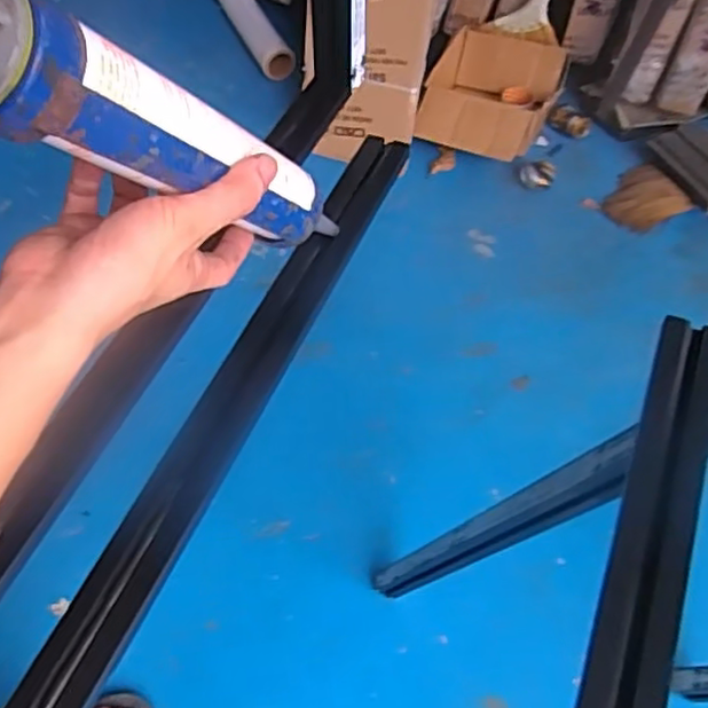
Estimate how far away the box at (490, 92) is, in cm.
185.4
